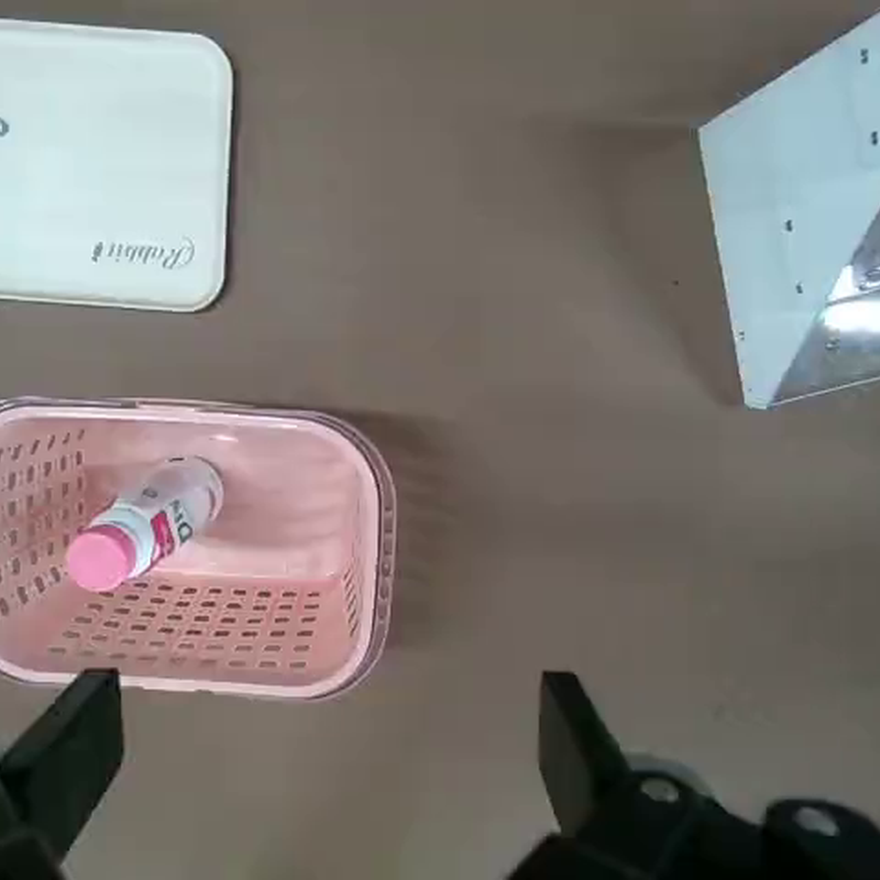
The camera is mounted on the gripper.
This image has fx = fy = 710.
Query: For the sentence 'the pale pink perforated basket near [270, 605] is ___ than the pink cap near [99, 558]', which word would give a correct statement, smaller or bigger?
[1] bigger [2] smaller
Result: 1
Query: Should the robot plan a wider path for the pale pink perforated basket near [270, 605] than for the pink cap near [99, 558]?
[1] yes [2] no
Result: 1
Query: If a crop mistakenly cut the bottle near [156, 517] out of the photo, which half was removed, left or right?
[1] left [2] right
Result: 1
